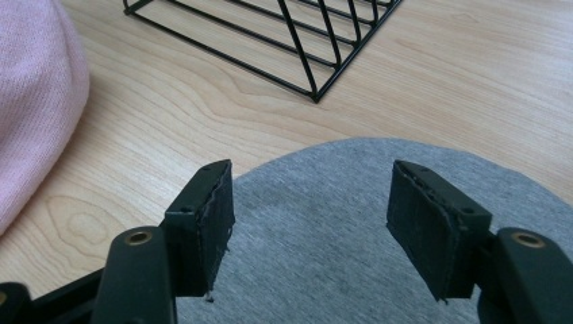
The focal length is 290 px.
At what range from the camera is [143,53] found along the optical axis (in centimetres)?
22.3

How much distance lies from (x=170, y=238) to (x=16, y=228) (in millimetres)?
140

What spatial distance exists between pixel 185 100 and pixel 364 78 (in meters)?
0.123

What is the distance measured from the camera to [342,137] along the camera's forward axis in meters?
0.178

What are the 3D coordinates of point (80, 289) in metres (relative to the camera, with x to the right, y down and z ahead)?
(-0.044, 0.027, 0.062)

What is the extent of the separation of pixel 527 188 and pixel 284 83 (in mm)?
151

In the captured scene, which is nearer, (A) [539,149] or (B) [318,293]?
(B) [318,293]

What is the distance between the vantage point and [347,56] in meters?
0.216

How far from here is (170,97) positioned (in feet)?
0.648

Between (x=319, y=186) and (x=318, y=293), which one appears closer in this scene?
(x=318, y=293)

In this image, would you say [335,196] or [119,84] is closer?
[335,196]

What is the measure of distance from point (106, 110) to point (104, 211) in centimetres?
7.5

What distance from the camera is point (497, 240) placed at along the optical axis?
0.063 meters

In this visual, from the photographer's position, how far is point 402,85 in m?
0.201

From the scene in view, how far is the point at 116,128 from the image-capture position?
0.604 ft

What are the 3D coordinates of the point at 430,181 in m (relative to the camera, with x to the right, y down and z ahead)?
(0.041, 0.006, 0.082)

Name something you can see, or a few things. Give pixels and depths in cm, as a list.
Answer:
- grey hat (325, 168): 15.7 cm

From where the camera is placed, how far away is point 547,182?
6.31 inches
